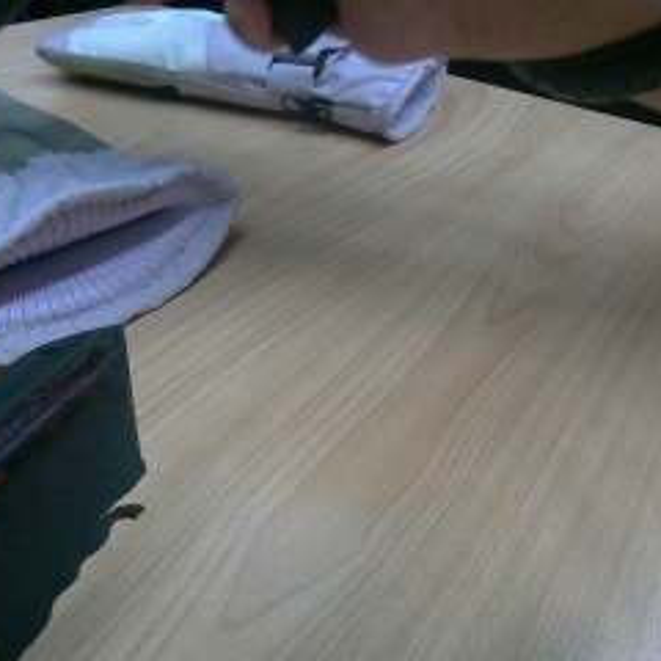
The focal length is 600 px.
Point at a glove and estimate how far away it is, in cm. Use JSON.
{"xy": [147, 48], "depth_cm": 33.8}
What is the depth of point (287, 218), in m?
0.253
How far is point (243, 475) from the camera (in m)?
0.150
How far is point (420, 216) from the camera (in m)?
0.261
